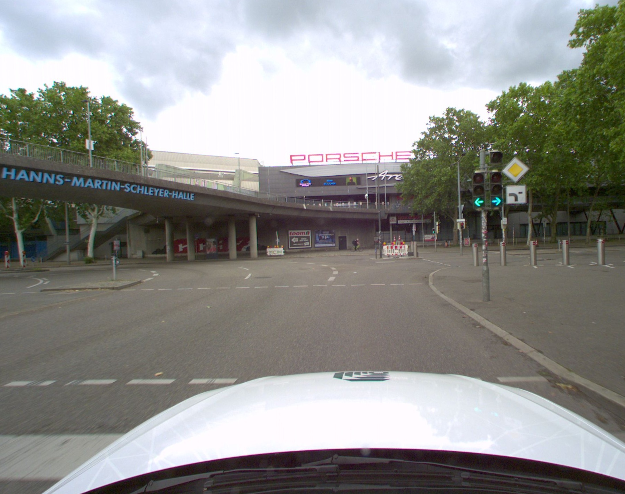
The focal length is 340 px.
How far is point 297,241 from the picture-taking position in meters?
50.6

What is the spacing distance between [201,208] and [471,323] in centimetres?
3298

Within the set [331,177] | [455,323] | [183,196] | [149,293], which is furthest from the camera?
[331,177]

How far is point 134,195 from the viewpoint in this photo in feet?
88.1

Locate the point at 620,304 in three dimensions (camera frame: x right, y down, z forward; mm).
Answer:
(6321, 1178, 6161)

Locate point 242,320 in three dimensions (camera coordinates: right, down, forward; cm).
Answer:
(-134, 146, 706)

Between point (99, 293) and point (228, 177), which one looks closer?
point (99, 293)

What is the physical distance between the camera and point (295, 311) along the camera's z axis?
25.4ft

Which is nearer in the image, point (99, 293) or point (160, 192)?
point (99, 293)

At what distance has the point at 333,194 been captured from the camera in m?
63.9

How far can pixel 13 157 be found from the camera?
2020 centimetres

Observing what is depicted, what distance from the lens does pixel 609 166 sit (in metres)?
23.0

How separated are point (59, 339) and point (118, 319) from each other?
65.5 inches

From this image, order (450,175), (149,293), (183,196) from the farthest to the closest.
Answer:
(450,175)
(183,196)
(149,293)

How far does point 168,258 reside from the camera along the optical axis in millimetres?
42472

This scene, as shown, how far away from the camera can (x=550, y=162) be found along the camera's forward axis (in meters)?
32.7

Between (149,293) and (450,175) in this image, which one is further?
(450,175)

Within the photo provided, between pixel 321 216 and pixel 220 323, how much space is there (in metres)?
41.5

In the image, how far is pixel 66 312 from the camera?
8.93 metres

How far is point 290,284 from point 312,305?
473cm

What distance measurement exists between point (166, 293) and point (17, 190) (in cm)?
1748

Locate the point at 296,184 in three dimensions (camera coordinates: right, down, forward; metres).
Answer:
(-2.72, -11.66, 64.65)

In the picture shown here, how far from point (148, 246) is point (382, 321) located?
51972 mm
